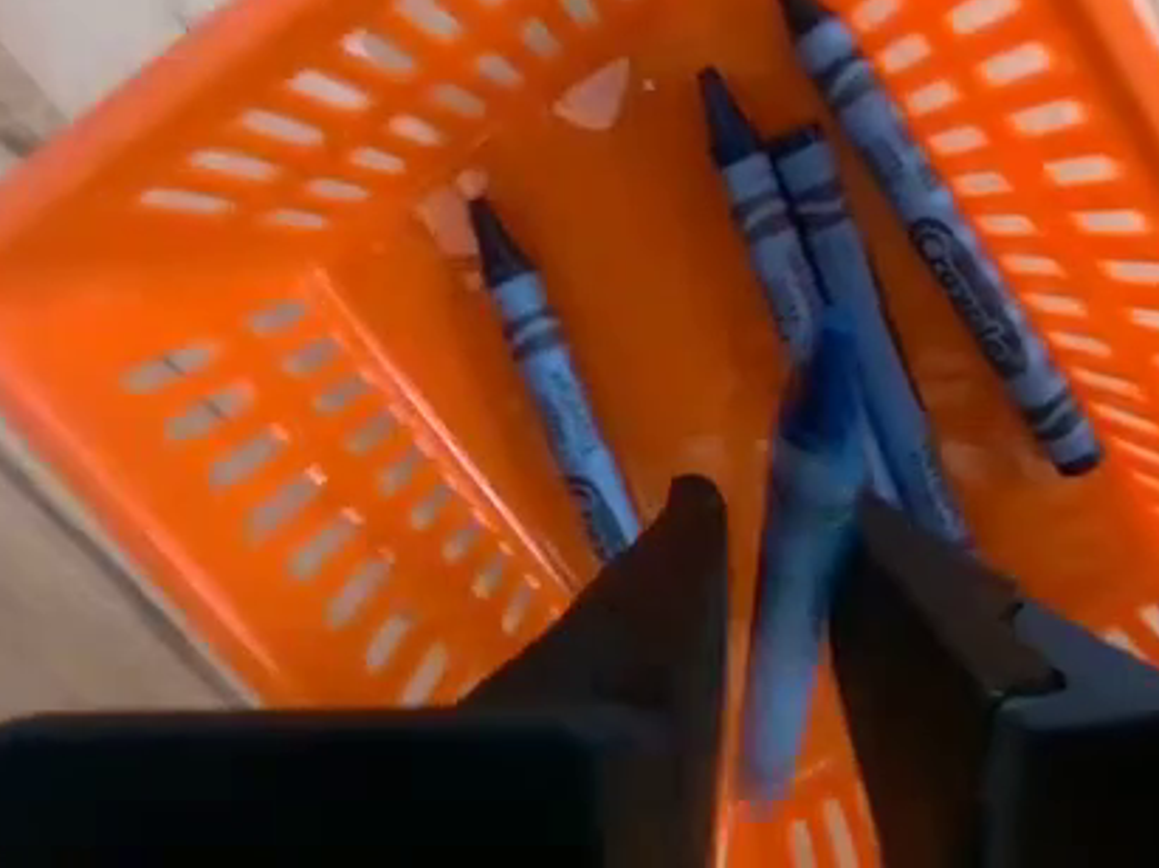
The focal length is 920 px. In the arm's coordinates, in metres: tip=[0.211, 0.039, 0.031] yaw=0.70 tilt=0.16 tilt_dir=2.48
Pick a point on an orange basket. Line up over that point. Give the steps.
Orange basket: pixel (150, 277)
Spot straight below the gripper: (774, 423)
Error right in the image ≈ -0.078 m
Error up in the image ≈ 0.027 m
Image right, in the arm's axes = (cos(yaw), sin(yaw)) = (cos(0.70), sin(0.70)) = (0.765, 0.644)
Image up, in the arm's axes = (-sin(yaw), cos(yaw)) = (-0.644, 0.765)
Move = error right · image right + error up · image up = -0.078 · (0.765, 0.644) + 0.027 · (-0.644, 0.765) = (-0.077, -0.030) m
Goal = tip + move = (0.211, 0.039) + (-0.077, -0.030) = (0.134, 0.009) m
Length of the move = √((-0.077)² + (-0.030)²) = 0.083 m
Lined up already (within 0.02 m)? 0.083 ≥ 0.02, so no
